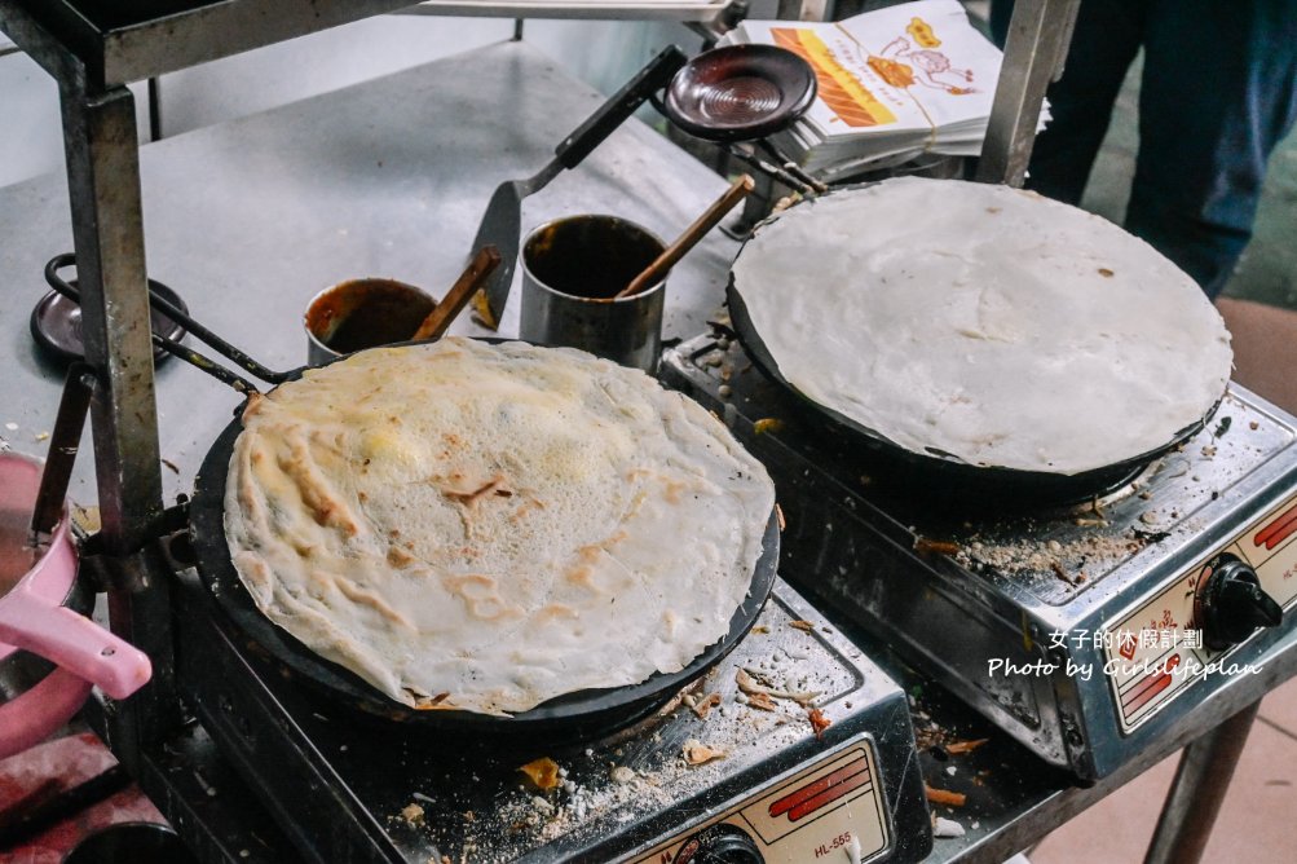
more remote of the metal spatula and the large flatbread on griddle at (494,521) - The metal spatula.
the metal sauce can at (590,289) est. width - 0.12 m.
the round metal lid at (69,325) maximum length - 0.11 m.
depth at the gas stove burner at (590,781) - 1.11 m.
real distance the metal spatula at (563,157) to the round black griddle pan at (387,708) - 0.61 m.
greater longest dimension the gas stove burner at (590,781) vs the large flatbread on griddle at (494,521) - The gas stove burner.
